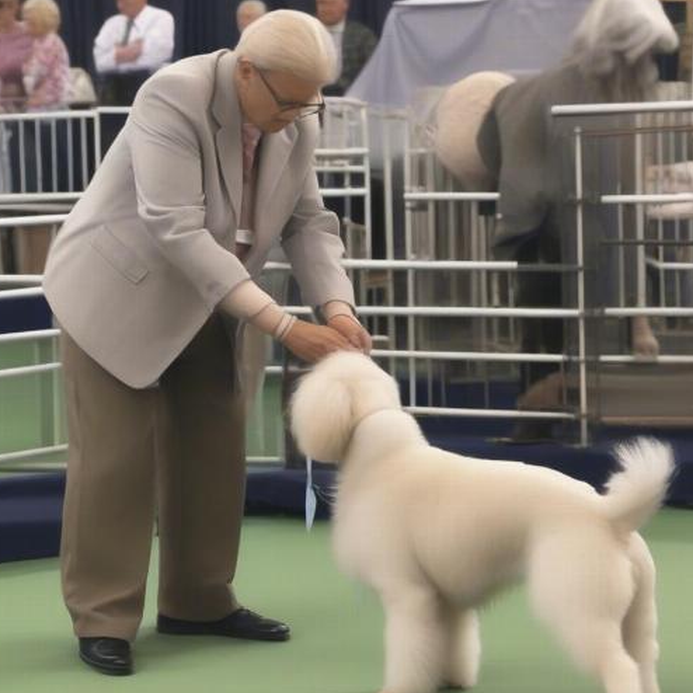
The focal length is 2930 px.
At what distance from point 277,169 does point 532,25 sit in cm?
651

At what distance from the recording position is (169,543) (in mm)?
6381

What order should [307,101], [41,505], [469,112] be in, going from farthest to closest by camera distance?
[469,112] → [41,505] → [307,101]

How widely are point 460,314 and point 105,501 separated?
10.5 ft

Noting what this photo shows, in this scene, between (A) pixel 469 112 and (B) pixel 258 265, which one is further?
(A) pixel 469 112

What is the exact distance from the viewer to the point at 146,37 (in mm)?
15026

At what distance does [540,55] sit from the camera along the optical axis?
470 inches

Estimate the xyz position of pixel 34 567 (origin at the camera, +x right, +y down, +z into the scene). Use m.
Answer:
(-0.81, 0.57, 7.57)

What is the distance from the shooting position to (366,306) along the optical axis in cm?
937

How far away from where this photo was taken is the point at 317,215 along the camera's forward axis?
20.0 feet

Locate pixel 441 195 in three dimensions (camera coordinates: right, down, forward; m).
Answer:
(0.31, -0.49, 9.57)

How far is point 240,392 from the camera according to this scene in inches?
246

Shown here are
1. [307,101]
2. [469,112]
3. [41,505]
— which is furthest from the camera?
[469,112]

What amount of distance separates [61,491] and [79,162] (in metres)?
6.98

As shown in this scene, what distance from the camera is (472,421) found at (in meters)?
9.43

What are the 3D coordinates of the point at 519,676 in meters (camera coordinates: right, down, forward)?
(0.33, 0.64, 5.66)

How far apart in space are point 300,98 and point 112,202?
1.78 ft

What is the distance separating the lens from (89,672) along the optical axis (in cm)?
585

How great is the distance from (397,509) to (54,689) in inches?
36.0

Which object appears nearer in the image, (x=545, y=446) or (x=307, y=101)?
(x=307, y=101)

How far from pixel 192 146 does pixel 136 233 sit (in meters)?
0.28

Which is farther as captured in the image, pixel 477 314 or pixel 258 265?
pixel 477 314

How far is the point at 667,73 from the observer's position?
50.7 ft
